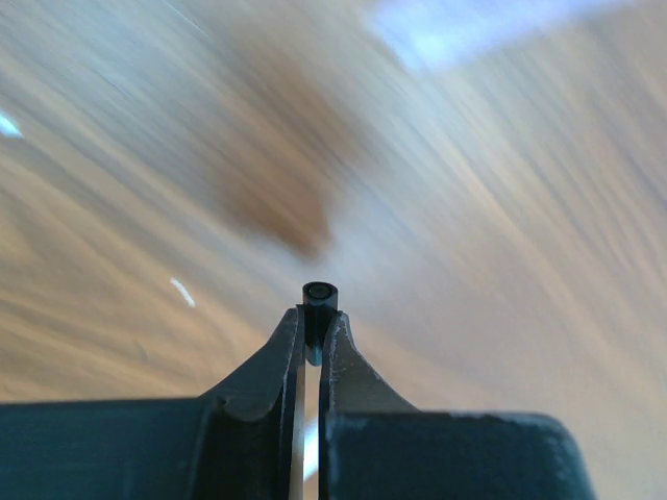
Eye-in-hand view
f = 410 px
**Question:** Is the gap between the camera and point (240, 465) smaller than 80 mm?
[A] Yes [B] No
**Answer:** A

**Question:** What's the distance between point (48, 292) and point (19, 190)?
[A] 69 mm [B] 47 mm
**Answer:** B

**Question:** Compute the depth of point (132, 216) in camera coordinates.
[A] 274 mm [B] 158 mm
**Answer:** B

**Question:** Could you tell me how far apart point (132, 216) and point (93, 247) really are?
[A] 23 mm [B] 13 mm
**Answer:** A

